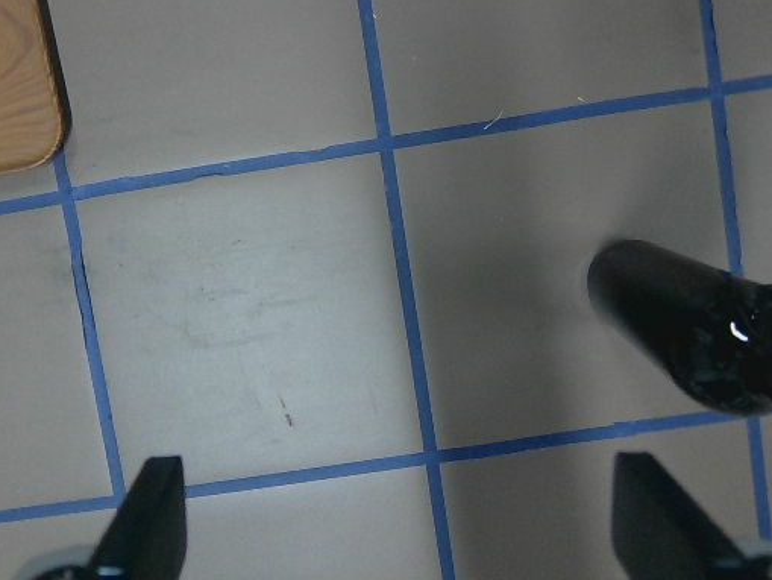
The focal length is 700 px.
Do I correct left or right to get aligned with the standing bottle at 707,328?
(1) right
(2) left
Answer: (1) right
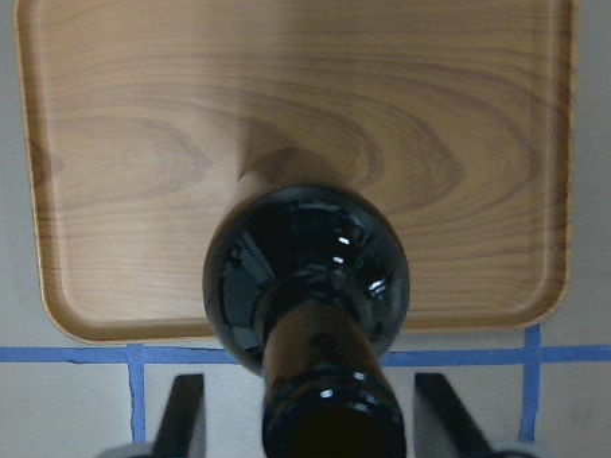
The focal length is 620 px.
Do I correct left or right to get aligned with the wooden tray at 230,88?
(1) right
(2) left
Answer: (2) left
